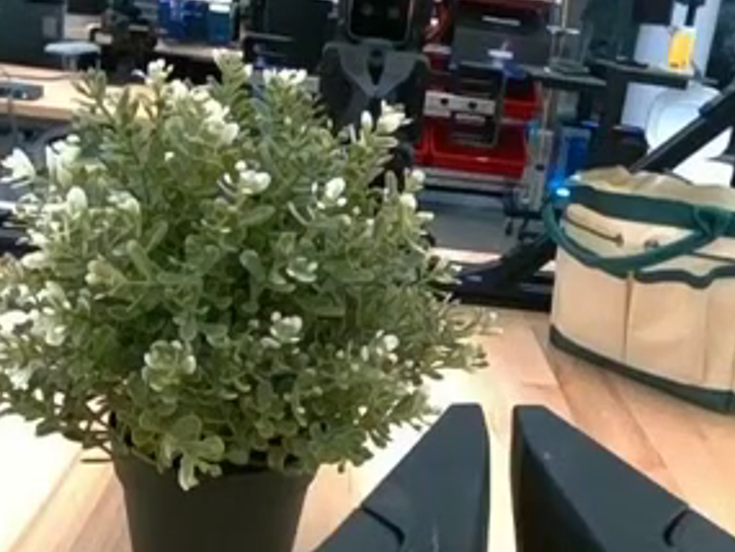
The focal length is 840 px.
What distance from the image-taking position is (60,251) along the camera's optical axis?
25.4cm

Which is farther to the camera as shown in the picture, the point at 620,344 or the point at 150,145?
the point at 620,344

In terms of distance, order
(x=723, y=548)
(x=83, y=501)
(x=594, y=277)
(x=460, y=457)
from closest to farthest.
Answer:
(x=723, y=548) → (x=460, y=457) → (x=83, y=501) → (x=594, y=277)

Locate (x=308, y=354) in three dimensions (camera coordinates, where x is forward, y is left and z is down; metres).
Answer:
(0.273, 0.019, 0.026)

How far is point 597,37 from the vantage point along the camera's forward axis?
4.381 metres

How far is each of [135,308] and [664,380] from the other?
1.545 ft

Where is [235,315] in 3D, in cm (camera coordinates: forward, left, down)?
(26.8, 4.1, 1.3)

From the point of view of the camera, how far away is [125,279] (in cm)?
24.9

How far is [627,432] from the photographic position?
55.2 cm

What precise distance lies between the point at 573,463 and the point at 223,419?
19.4 centimetres

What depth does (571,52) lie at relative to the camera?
4.416 meters

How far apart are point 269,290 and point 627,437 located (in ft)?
1.175

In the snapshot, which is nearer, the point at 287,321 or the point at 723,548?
the point at 723,548

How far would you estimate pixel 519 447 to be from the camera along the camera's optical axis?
0.316 ft

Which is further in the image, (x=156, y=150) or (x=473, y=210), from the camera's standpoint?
(x=473, y=210)

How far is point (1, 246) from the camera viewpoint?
756mm

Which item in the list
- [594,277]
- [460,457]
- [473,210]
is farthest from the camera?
[473,210]

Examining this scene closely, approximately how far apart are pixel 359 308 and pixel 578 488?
0.204 m

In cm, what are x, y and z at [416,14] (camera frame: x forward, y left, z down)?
(58.2, -3.5, -18.1)

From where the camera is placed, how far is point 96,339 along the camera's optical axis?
0.257m

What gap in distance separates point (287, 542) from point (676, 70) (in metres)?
4.260

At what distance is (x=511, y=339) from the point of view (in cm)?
69.7

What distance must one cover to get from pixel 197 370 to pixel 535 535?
181 millimetres
